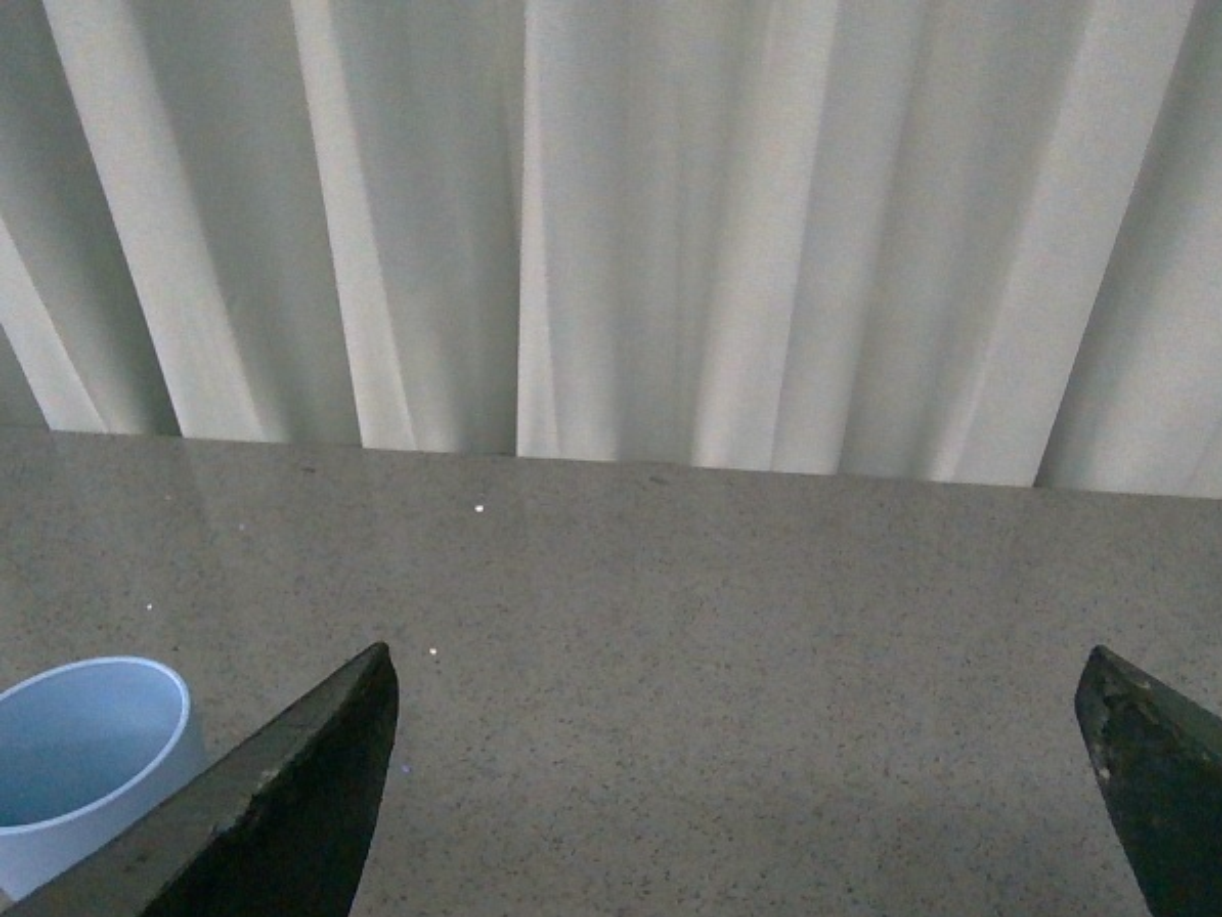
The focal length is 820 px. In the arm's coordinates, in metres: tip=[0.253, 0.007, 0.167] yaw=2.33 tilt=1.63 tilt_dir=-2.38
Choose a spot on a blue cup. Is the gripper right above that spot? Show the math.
Blue cup: at (82, 746)
Going straight down, the gripper lands: below the image
Offset right in the image ~ -0.240 m
Offset up in the image ~ 0.174 m
Image right, in the arm's axes = (cos(yaw), sin(yaw)) = (cos(2.33), sin(2.33)) = (-0.688, 0.725)
Image up, in the arm's axes = (-sin(yaw), cos(yaw)) = (-0.725, -0.688)
Move = offset right * image right + offset up * image up = -0.240 * (-0.688, 0.725) + 0.174 * (-0.725, -0.688) = (0.039, -0.294) m
Target = tip + move = (0.253, 0.007) + (0.039, -0.294) = (0.292, -0.287) m
Distance to move = sqrt(0.039**2 + (-0.294)**2) = 0.297 m
Lined up (within 0.02 m)? 0.297 >= 0.02, so no
